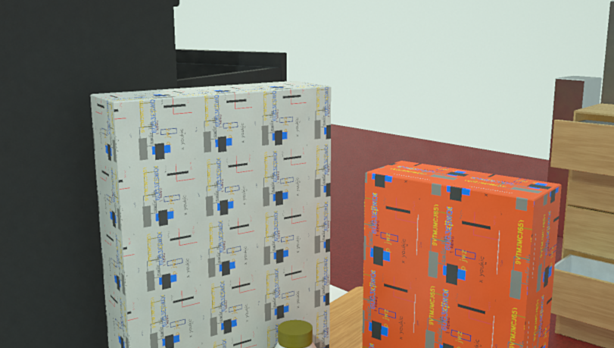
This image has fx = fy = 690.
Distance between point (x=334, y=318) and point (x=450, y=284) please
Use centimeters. About 29.2 cm apart.
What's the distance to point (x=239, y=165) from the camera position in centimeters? About 56.0 cm from the camera.
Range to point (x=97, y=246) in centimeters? That's 59.6 cm.
